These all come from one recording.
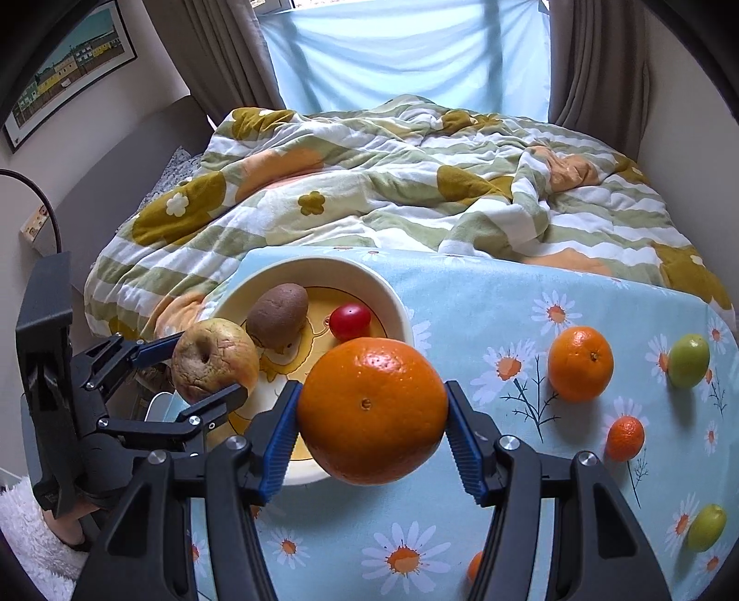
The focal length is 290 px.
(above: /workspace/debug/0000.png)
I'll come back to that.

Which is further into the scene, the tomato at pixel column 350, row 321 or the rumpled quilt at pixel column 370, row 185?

The rumpled quilt is farther.

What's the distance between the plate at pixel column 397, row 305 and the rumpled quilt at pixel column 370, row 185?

It's about 49.6 cm.

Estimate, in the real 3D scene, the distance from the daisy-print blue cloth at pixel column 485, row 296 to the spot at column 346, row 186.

About 49.5 cm.

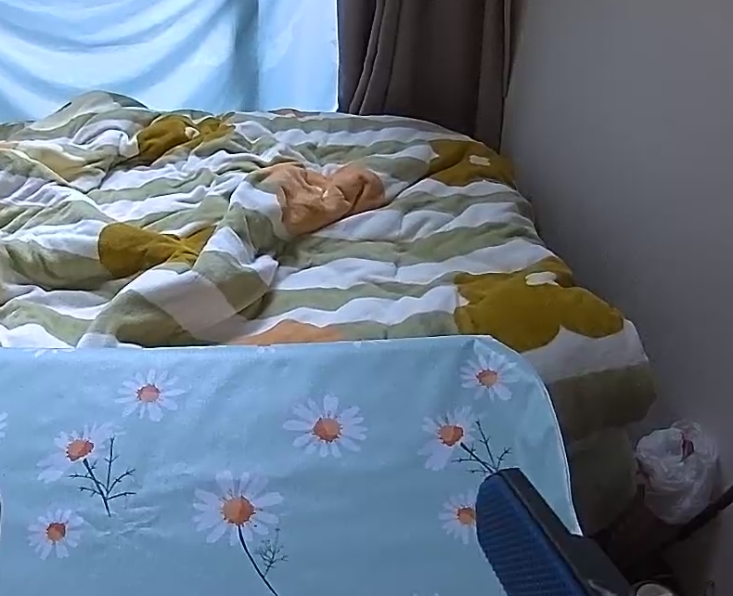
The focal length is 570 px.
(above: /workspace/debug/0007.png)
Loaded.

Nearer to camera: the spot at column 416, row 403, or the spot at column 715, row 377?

Should be the spot at column 416, row 403.

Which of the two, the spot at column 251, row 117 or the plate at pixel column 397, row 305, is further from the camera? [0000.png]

The spot at column 251, row 117.

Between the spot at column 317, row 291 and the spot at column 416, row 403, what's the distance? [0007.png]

41.9 cm or so.

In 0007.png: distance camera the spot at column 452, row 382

Roughly 48.6 cm from the viewpoint.

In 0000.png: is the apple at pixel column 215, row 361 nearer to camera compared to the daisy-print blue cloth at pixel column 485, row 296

yes

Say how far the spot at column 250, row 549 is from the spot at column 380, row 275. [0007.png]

Roughly 59.0 cm.

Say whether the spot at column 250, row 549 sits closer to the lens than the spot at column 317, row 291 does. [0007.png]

yes

